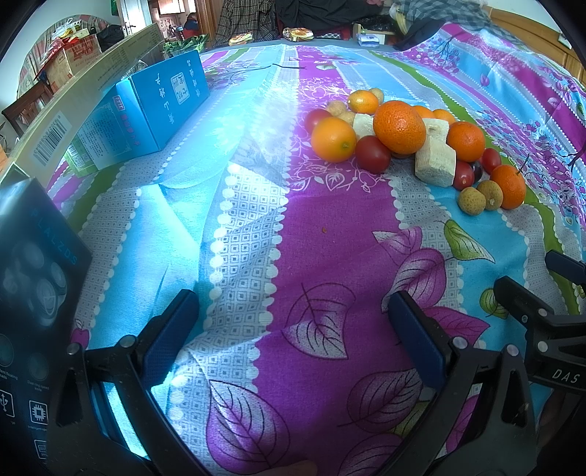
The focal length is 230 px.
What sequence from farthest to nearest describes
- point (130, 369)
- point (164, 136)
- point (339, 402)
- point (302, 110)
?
1. point (302, 110)
2. point (164, 136)
3. point (339, 402)
4. point (130, 369)

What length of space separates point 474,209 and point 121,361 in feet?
0.708

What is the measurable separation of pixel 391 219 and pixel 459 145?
9.7 cm

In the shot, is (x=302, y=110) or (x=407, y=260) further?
(x=302, y=110)

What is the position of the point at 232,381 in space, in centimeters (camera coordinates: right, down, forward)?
(-2.4, 6.2, 7.6)

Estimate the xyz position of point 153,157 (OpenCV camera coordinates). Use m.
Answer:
(-0.129, -0.071, 0.176)

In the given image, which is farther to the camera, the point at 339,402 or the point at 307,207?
the point at 307,207

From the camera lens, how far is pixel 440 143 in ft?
0.436

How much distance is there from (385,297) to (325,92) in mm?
272

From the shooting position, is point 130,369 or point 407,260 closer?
point 130,369

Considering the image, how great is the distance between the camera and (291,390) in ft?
0.245

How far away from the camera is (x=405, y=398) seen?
0.067 metres

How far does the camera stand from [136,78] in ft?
0.404

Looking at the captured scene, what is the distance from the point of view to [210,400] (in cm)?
7.1

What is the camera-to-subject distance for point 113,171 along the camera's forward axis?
17.0 centimetres

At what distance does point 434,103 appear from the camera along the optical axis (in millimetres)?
258

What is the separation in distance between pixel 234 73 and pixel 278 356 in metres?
0.462

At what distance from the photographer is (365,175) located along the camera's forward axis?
15.4cm

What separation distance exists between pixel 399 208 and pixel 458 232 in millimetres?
45

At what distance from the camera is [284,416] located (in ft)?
0.223

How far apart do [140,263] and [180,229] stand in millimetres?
34

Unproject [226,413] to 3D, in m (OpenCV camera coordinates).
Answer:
(-0.026, 0.076, 0.068)

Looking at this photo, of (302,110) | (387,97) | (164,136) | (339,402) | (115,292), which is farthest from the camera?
(387,97)
